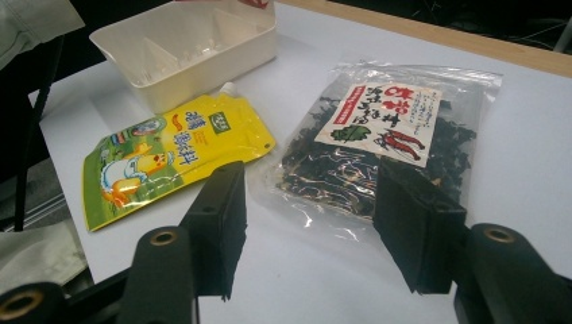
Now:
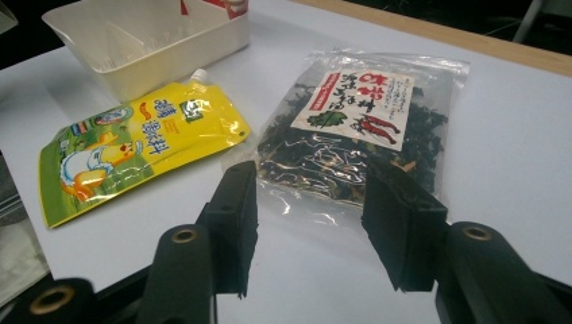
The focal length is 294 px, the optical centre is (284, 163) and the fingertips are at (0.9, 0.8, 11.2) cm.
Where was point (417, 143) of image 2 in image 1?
[442, 160]
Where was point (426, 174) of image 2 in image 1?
[452, 192]
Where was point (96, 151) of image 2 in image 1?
[132, 161]
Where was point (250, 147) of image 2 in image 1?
[274, 160]
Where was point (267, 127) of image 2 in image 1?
[292, 140]
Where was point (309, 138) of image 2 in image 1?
[332, 152]
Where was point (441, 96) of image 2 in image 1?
[470, 110]
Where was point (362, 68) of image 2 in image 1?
[388, 81]
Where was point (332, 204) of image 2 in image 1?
[354, 219]
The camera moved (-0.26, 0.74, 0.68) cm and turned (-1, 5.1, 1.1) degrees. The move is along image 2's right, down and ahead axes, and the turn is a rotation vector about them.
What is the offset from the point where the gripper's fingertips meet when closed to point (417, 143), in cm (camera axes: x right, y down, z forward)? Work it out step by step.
Match in image 1: (442, 160)
Lens distortion: small
Corrected for the turn = (442, 160) rotated by (1, -5.1, -1.1) degrees = (410, 152)
Shift in y = 152 - 143 = 9 px, too small to triangulate
Depth by eye ≈ 24.8 cm
Right of the camera = (x - centre x) × depth / focal length = (417 - 284) × 24.8 / 294 = 11.2 cm
Down from the camera = (y - centre y) × depth / focal length = (143 - 163) × 24.8 / 294 = -1.7 cm
From the fingertips = (right, down, depth) - fingertips = (11.2, -1.7, 24.8) - (0.9, 0.8, 11.2) = (10.3, -2.5, 13.6) cm
Between the fingers? no
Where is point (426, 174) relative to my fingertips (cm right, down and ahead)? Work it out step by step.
Match in image 1: (452, 192)
Lens distortion: small
Corrected for the turn = (452, 192) rotated by (1, -5.1, -1.1) degrees = (419, 183)
Shift in y = 183 - 174 = 9 px, too small to triangulate
Depth by eye ≈ 22.8 cm
Right of the camera = (x - centre x) × depth / focal length = (426 - 284) × 22.8 / 294 = 11.0 cm
Down from the camera = (y - centre y) × depth / focal length = (174 - 163) × 22.8 / 294 = 0.9 cm
From the fingertips = (right, down, depth) - fingertips = (11.0, 0.9, 22.8) - (0.9, 0.8, 11.2) = (10.1, 0.1, 11.6) cm
Between the fingers? no
